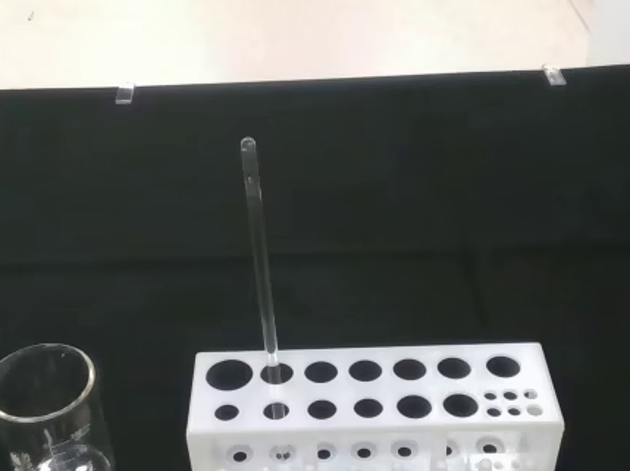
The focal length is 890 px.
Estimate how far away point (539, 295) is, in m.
0.767
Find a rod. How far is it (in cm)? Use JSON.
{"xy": [259, 260], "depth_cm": 53.7}
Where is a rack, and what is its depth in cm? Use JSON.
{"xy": [376, 448], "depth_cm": 55.4}
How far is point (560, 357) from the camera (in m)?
0.710
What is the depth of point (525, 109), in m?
1.008
